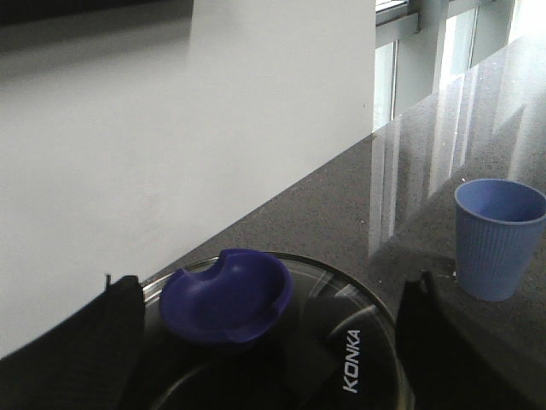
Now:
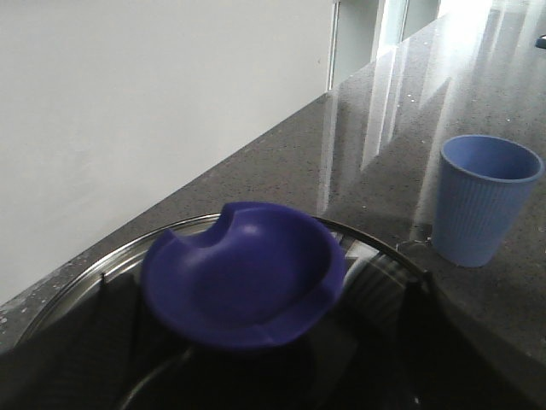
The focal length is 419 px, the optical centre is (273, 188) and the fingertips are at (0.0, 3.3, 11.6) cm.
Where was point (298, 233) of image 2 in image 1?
[267, 272]
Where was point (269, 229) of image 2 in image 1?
[249, 269]
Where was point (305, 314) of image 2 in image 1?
[260, 324]
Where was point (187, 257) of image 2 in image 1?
[191, 287]
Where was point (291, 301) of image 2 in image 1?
[255, 316]
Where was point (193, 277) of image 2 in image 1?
[194, 300]
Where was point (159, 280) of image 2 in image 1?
[170, 302]
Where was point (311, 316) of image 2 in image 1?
[265, 326]
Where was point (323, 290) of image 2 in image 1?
[273, 309]
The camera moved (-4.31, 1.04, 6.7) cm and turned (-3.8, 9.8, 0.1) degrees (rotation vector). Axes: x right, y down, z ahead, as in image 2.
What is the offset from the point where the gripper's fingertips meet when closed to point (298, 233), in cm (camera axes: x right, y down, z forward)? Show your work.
In image 1: (267, 272)
Lens distortion: small
Corrected for the turn = (267, 272) rotated by (3.8, -9.8, -0.1) degrees = (195, 245)
Parallax in x = 195 - 298 = -103 px
Pixels from centre = 195 - 273 = -78 px
Depth = (focal length · move right - pixels from centre · move ahead) / parallax = (419 · (-4.31) - (-78) · 6.7) / (-103) = (-1805.89 - (-522.6)) / (-103) = -1283.29 / (-103) = 12.5 cm
Right of the camera = (x - centre x) · depth / focal length = (298 - 273) · 12.5 / 419 = 0.7 cm
Down from the camera = (y - centre y) · depth / focal length = (233 - 188) · 12.5 / 419 = 1.3 cm
From the fingertips = (right, down, depth) - fingertips = (0.7, 1.3, 12.5) - (0.0, 3.3, 11.6) = (0.7, -2.0, 0.9) cm
Between the fingers? maybe
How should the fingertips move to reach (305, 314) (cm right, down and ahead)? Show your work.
In image 1: (260, 324)
Lens distortion: small
Corrected for the turn = (260, 324) rotated by (3.8, -9.8, -0.1) degrees = (188, 296)
Parallax in x = 188 - 305 = -117 px
Pixels from centre = 188 - 273 = -85 px
Depth = (focal length · move right - pixels from centre · move ahead) / parallax = (419 · (-4.31) - (-85) · 6.7) / (-117) = (-1805.89 - (-569.5)) / (-117) = -1236.39 / (-117) = 10.6 cm
Right of the camera = (x - centre x) · depth / focal length = (305 - 273) · 10.6 / 419 = 0.8 cm
Down from the camera = (y - centre y) · depth / focal length = (314 - 188) · 10.6 / 419 = 3.2 cm
From the fingertips = (right, down, depth) - fingertips = (0.8, 3.2, 10.6) - (0.0, 3.3, 11.6) = (0.8, -0.1, -1.0) cm
Between the fingers? yes
